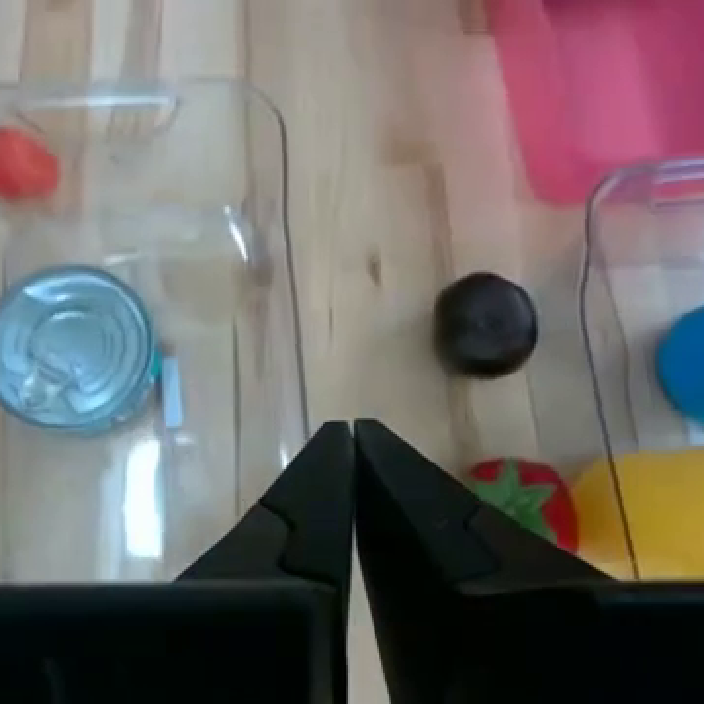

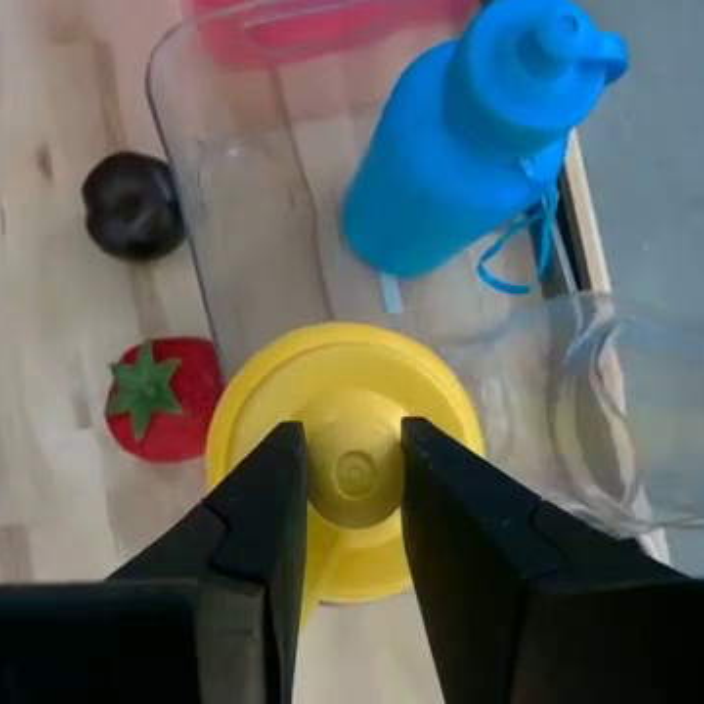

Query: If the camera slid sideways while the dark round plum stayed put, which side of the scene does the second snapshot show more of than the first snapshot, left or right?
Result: right
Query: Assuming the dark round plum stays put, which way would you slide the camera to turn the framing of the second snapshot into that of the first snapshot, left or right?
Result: left
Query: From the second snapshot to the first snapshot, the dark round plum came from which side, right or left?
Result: left
